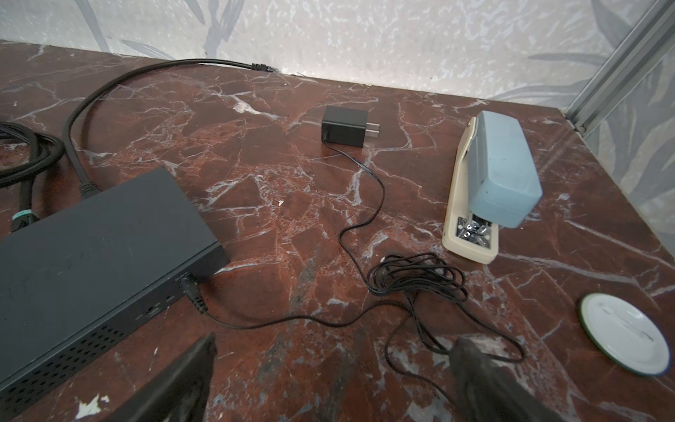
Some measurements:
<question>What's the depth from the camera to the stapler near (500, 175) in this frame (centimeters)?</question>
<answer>Roughly 15.8 cm.</answer>
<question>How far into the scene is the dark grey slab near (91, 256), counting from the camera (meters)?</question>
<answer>Roughly 0.155 m.</answer>
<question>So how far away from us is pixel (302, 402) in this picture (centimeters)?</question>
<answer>Roughly 13.5 cm.</answer>
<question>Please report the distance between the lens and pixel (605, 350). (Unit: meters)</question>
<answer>Roughly 0.154 m.</answer>
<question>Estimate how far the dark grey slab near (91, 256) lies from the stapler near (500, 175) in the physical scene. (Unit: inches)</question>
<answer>Roughly 10.8 in.</answer>
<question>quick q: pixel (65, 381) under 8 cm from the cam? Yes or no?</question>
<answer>No.</answer>
